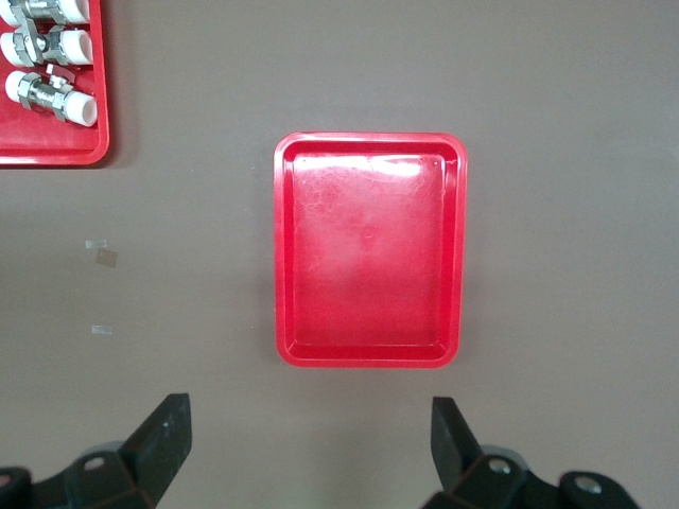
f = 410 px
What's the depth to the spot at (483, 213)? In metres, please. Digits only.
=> 0.596
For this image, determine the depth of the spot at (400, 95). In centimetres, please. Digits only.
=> 57.4
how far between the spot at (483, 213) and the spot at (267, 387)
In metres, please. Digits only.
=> 0.417
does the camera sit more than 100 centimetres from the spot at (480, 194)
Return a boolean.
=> false
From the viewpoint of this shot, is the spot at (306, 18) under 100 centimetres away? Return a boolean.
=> true
